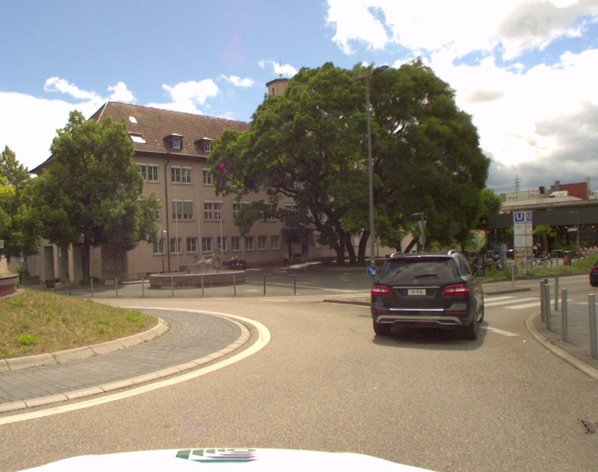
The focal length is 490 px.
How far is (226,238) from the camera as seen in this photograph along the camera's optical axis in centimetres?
5133

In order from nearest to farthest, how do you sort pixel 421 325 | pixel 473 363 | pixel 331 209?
pixel 473 363, pixel 421 325, pixel 331 209

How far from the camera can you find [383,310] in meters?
9.89

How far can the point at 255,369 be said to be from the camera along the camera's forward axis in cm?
716

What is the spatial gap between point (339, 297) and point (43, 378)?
1672cm

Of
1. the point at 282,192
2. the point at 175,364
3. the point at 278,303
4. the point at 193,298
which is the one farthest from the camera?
the point at 282,192

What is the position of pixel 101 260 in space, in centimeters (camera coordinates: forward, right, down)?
(4072, -1763, 211)

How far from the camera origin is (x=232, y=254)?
169 feet

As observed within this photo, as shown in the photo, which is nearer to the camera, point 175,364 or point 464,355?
point 175,364

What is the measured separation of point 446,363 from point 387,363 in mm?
823

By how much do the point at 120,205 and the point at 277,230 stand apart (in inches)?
1059

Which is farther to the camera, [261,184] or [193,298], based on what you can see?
[261,184]

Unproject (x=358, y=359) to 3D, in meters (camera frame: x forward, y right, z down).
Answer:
(7.98, 0.85, 1.95)

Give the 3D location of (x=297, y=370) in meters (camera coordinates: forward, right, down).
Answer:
(7.20, -0.08, 1.95)

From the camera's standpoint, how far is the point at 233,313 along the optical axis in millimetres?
15280

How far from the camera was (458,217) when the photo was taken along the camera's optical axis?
38613 millimetres

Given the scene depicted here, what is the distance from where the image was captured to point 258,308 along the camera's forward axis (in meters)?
16.9

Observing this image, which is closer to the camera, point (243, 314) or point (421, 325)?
point (421, 325)

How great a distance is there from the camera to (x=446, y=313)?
953cm

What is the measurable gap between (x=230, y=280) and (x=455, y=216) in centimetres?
1846

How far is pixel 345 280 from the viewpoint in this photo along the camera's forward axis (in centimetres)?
3188

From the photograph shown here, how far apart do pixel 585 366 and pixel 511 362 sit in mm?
865

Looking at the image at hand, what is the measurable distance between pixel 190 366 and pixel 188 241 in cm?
4162
